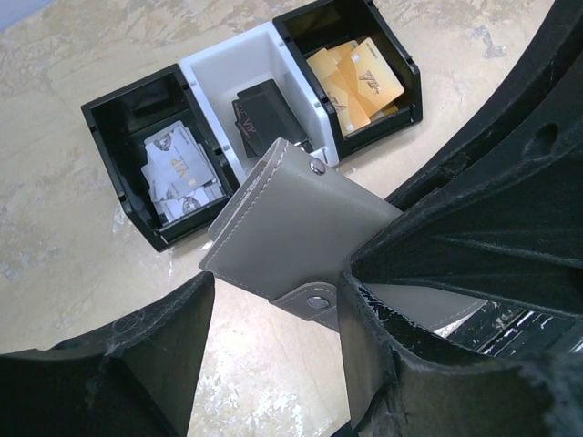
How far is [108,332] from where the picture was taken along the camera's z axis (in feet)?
0.27

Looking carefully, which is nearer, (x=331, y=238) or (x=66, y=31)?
(x=331, y=238)

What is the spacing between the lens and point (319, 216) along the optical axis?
12.7cm

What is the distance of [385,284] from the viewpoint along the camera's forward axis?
142mm

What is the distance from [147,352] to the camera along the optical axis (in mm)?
78

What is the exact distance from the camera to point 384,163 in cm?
46.4

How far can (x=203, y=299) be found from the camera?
0.419 ft

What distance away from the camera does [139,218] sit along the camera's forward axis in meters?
0.38

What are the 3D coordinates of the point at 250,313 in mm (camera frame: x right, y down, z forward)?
(-55, 110, 425)

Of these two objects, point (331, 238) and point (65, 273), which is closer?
point (331, 238)

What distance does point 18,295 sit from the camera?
1.406 ft

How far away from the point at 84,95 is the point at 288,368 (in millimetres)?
453

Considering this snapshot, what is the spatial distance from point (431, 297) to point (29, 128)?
0.55m

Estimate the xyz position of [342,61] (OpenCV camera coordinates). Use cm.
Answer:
(6.0, -20.9, 46.0)

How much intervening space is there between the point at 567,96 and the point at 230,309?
39.6 cm

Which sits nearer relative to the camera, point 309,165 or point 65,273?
point 309,165

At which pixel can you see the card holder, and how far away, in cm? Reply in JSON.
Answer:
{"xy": [291, 228], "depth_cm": 13.2}

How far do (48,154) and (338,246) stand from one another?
48.8 cm
